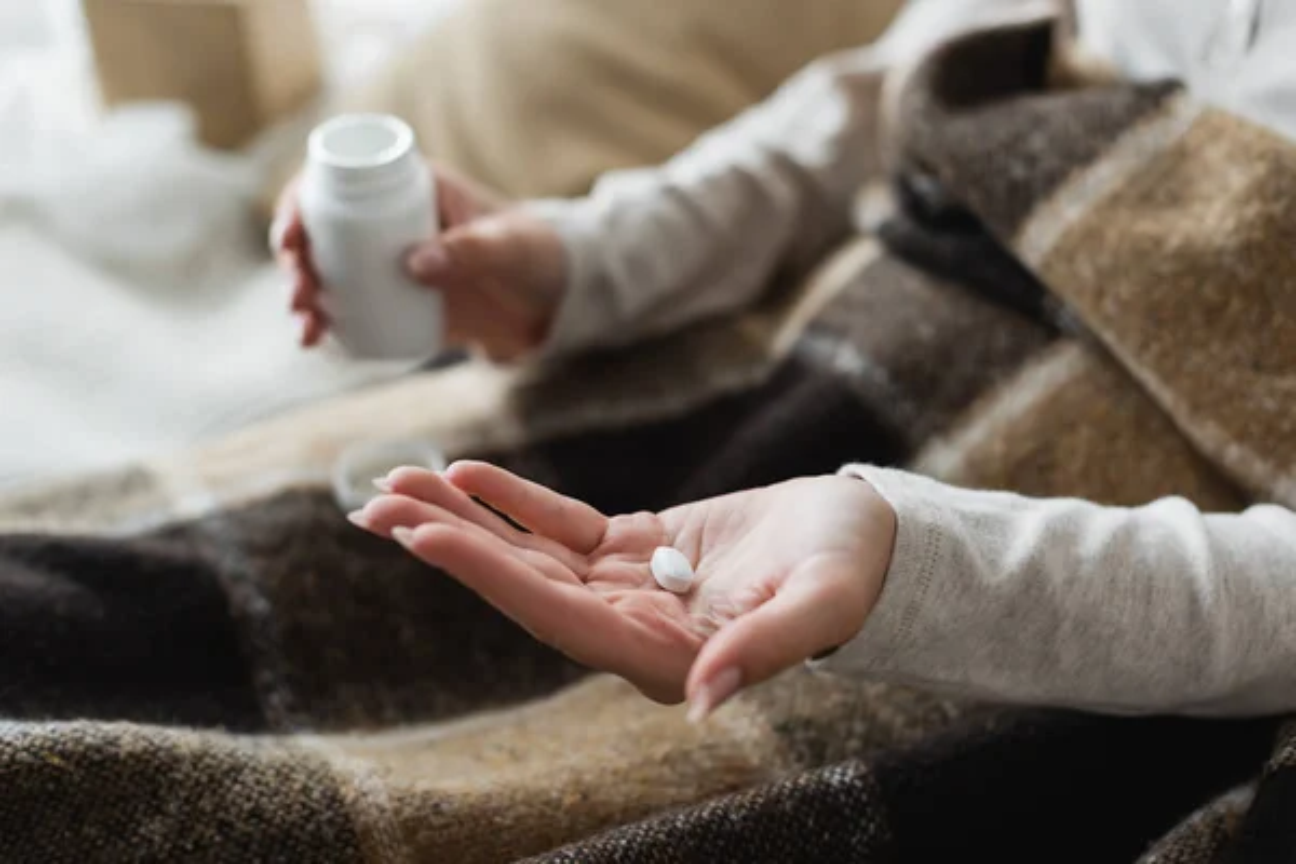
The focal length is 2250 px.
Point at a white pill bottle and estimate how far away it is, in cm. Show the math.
Location: (372, 236)
Endpoints: (353, 115), (389, 359)
Apparent size = √((389 - 353)² + (359 - 115)²) = 247 px
Real size ≈ 9.8 cm
Depth = focal length × real size / apparent size = 2250 × 9.8 / 247 = 89.3 cm
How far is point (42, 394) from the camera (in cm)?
112.2
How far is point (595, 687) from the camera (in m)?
0.90
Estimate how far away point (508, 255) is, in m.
0.97
